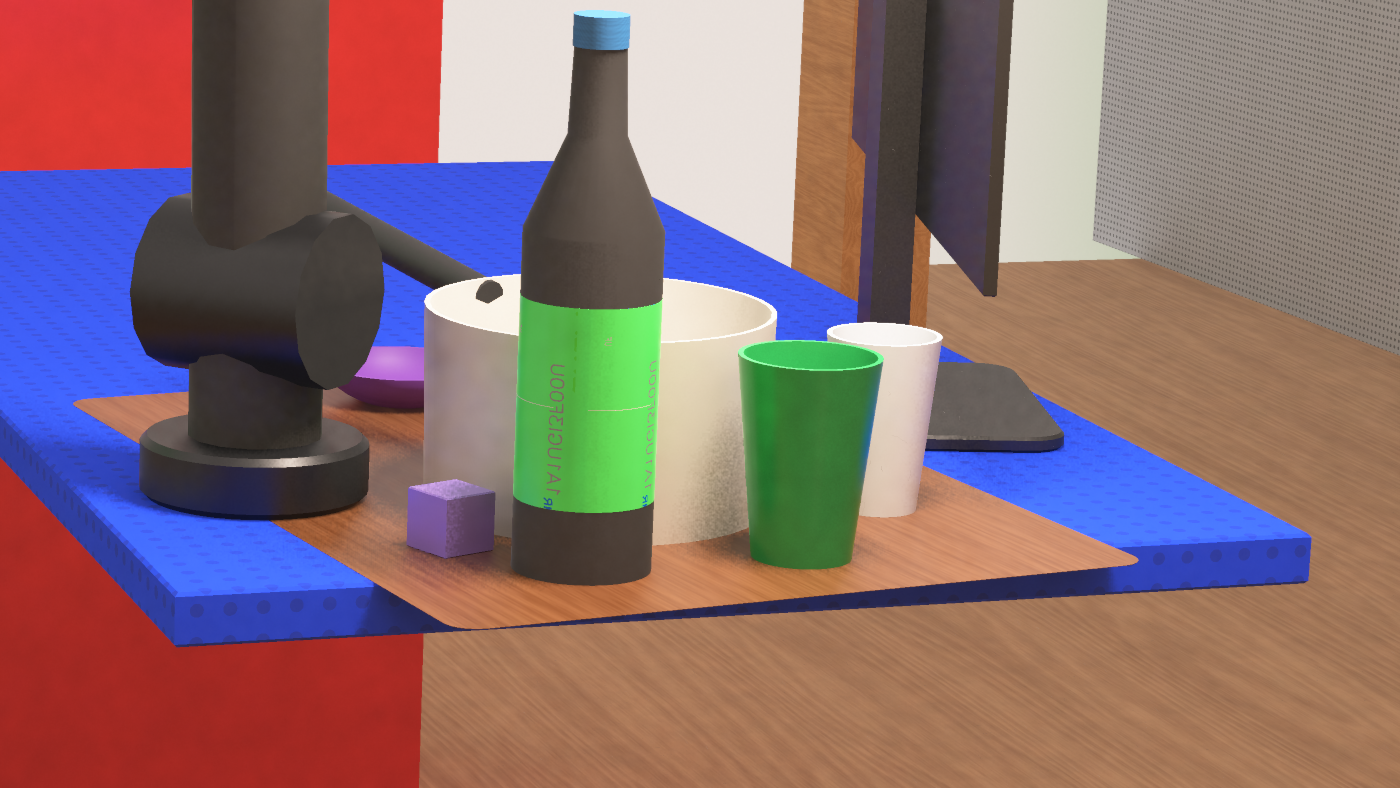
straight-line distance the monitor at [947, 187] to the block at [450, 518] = 1.4ft
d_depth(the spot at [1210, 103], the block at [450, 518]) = 16.9ft
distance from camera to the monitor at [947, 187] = 8.9ft
